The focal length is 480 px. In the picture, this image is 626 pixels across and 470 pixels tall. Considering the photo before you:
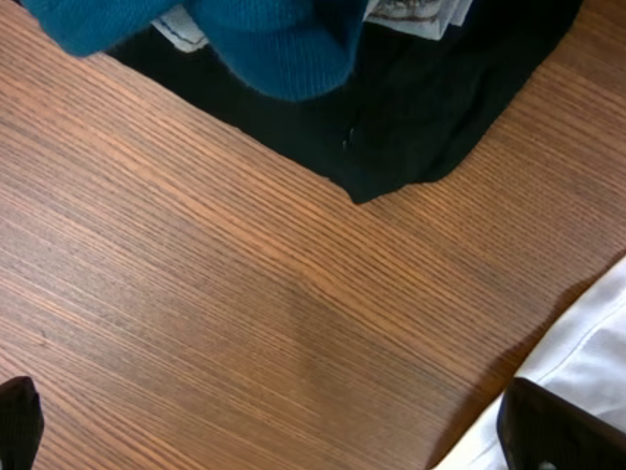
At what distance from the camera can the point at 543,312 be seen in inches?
8.74

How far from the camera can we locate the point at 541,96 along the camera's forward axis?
0.195 metres

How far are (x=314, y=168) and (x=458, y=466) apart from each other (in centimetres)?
17.3

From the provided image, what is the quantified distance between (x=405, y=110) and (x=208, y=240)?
10.6 centimetres

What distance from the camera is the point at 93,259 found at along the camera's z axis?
0.739 ft

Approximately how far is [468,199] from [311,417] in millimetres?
133

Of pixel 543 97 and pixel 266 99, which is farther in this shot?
pixel 543 97

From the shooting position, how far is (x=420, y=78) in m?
0.161

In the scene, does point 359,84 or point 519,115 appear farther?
point 519,115

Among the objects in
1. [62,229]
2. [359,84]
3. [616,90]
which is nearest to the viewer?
[359,84]

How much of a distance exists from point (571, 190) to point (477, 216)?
38 millimetres

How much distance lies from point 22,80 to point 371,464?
0.830 ft

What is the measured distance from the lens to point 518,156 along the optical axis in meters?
0.202

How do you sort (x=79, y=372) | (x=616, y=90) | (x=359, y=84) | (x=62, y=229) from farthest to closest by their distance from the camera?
(x=79, y=372)
(x=62, y=229)
(x=616, y=90)
(x=359, y=84)

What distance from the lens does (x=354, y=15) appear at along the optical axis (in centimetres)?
11.0

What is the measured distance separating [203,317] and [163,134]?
90mm

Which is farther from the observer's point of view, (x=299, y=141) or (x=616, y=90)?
(x=616, y=90)

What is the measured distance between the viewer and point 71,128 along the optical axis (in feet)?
0.679

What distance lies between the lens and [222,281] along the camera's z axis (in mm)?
225

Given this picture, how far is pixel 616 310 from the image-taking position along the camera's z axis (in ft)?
0.719

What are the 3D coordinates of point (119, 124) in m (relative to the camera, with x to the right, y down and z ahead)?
(-0.087, -0.049, 0.205)

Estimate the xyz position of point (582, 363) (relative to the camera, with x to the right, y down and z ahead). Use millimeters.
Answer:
(123, 59, 227)

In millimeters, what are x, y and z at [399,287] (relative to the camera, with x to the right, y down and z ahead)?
(39, 24, 222)
